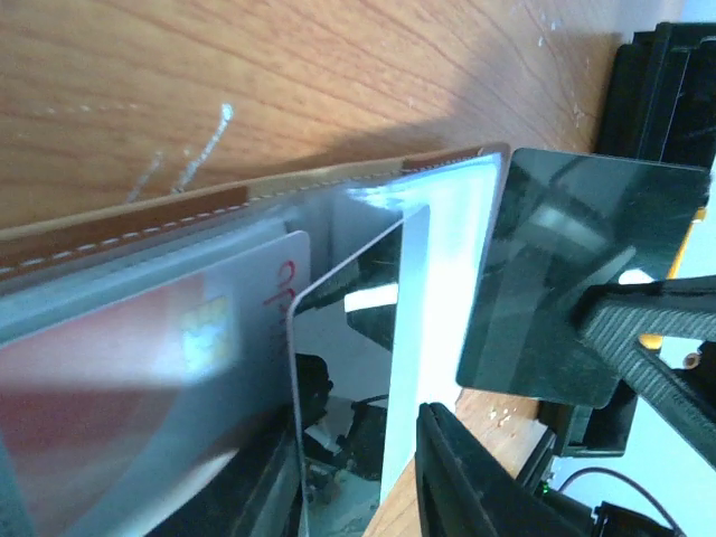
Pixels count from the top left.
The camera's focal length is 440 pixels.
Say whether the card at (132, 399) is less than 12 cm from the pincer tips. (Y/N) Y
